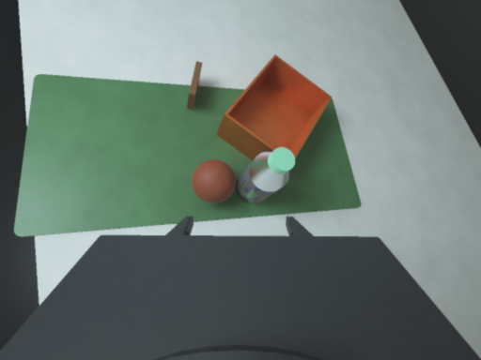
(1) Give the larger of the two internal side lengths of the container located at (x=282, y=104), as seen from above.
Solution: approximately 15.5 centimetres
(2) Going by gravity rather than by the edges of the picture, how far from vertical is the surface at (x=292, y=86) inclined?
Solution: approximately 0°
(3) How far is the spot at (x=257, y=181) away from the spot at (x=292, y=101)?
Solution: approximately 24.1 centimetres
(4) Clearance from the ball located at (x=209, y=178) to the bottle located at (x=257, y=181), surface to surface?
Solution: approximately 0.9 centimetres
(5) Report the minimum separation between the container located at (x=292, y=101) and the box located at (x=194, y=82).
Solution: approximately 5.6 centimetres
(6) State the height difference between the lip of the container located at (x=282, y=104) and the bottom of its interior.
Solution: approximately 5.8 centimetres
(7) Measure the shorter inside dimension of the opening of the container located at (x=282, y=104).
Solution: approximately 11.6 centimetres
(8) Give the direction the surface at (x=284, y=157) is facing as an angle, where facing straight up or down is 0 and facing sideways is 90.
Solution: approximately 0°
